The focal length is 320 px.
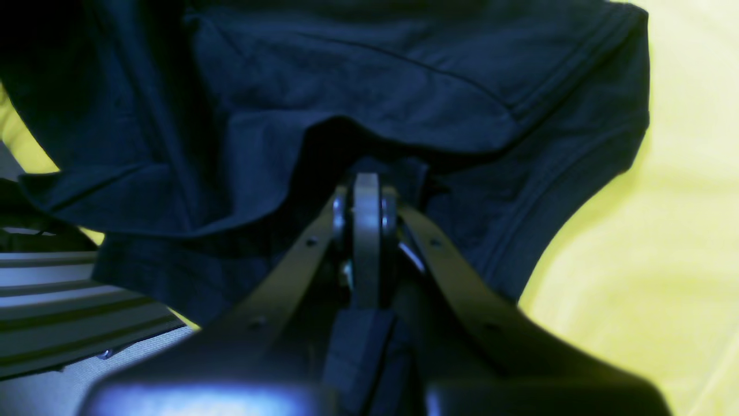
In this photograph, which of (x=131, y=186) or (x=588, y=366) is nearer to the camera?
(x=588, y=366)

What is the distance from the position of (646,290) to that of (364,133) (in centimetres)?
18.2

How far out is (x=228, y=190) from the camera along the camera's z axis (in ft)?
0.653

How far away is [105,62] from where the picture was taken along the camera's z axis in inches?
8.56

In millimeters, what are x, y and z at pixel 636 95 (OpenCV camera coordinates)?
(155, -66, 183)

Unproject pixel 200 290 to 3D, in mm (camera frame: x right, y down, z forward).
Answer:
(-105, 50, 194)

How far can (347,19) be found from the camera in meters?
0.203

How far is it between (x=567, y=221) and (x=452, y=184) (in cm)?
7.2

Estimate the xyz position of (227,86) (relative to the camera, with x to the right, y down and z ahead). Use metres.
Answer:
(-0.092, -0.079, 0.203)

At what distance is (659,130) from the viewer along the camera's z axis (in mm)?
182

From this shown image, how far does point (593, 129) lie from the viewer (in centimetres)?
18.6

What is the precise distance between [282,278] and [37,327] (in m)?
0.275

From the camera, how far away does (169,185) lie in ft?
0.654

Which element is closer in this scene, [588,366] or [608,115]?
[588,366]

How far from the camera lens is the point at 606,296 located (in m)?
0.180

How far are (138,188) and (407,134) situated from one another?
16.9cm

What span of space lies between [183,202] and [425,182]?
0.488ft

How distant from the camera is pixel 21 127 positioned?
249 mm

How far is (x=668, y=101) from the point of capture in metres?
0.181

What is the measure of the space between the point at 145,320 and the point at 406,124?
1.049ft

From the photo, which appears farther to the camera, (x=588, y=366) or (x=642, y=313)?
(x=642, y=313)
